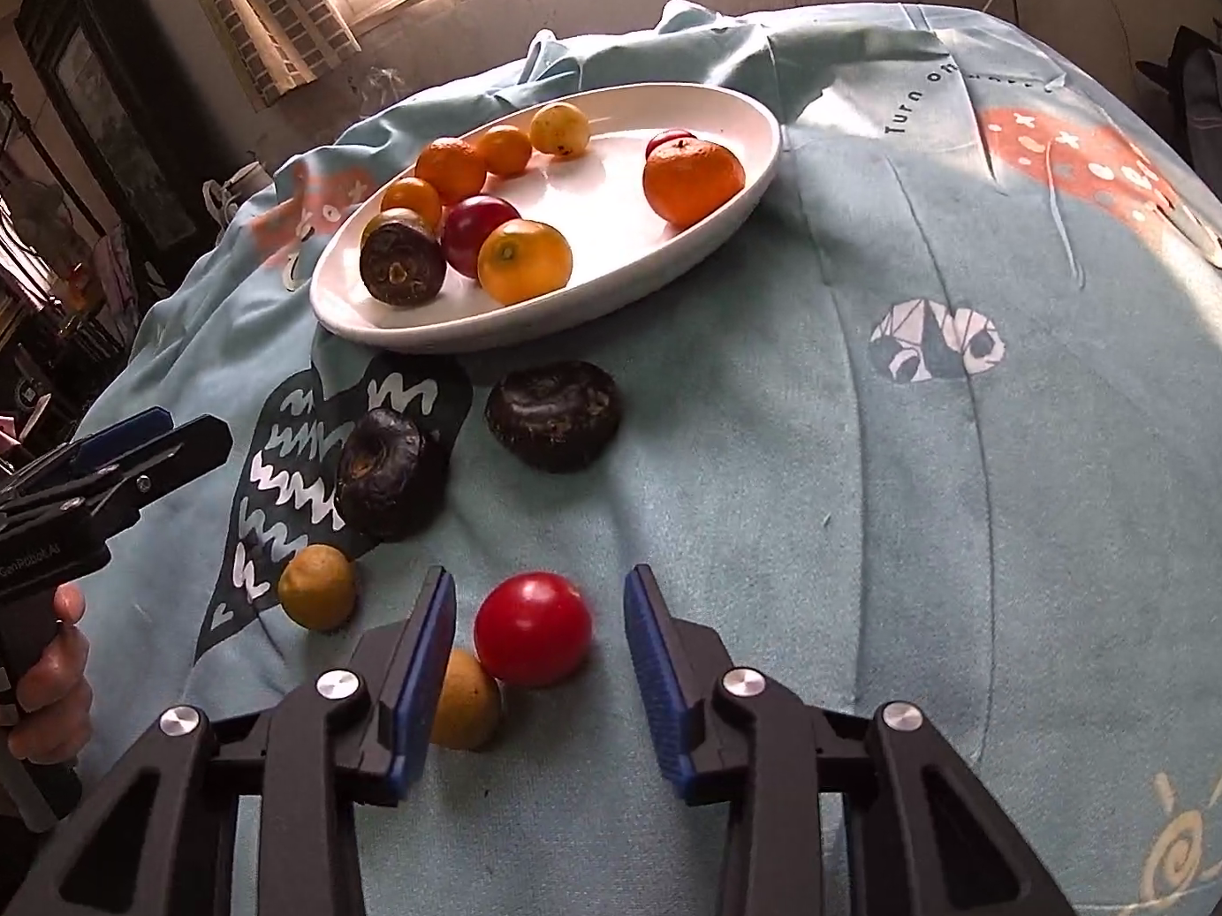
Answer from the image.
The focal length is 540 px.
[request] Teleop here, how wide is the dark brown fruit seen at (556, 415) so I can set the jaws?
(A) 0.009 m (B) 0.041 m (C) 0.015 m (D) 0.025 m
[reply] (B) 0.041 m
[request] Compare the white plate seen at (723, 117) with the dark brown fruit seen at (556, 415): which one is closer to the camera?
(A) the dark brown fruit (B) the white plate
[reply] (A) the dark brown fruit
